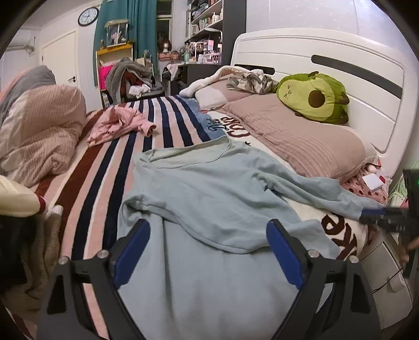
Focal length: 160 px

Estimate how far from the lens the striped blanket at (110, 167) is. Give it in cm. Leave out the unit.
39.9
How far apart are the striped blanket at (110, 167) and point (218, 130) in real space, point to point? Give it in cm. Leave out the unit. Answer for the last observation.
40.6
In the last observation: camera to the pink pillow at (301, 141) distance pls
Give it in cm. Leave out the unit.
39.4
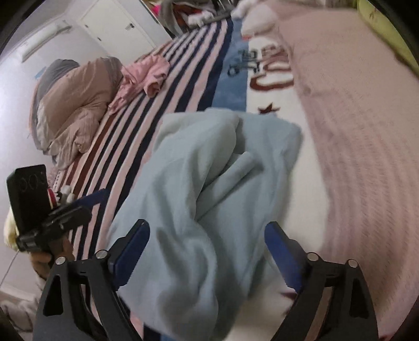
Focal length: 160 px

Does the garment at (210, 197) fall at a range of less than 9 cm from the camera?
no
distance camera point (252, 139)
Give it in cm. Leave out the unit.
17.9
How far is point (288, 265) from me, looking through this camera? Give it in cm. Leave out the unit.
6.8
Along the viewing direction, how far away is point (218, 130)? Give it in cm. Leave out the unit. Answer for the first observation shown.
60.1
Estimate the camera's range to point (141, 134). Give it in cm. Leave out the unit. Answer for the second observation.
34.6
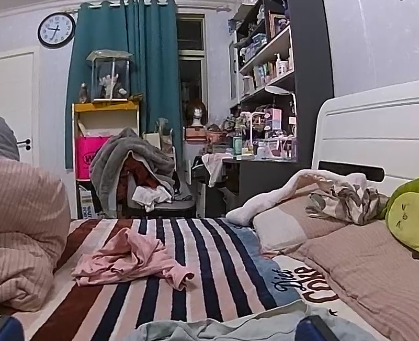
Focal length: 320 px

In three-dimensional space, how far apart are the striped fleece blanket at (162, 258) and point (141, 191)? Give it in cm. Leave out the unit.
136.7
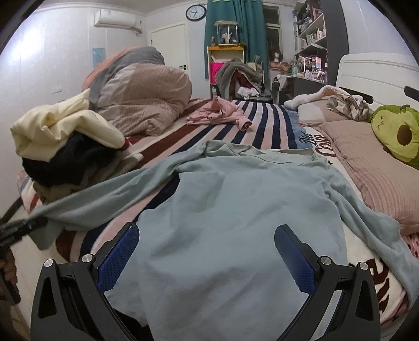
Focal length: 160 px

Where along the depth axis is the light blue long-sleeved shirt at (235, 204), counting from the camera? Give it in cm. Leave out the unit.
27.3
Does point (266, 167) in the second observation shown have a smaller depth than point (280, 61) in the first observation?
yes
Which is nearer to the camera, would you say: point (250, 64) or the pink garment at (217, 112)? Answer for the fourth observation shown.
pink garment at (217, 112)
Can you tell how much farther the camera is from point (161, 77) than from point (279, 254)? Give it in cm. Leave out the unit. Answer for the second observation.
32.7
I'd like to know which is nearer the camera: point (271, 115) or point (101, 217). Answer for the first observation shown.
point (101, 217)
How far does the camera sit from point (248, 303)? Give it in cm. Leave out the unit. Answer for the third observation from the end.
12.0
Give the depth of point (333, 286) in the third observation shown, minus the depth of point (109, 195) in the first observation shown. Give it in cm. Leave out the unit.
41.3
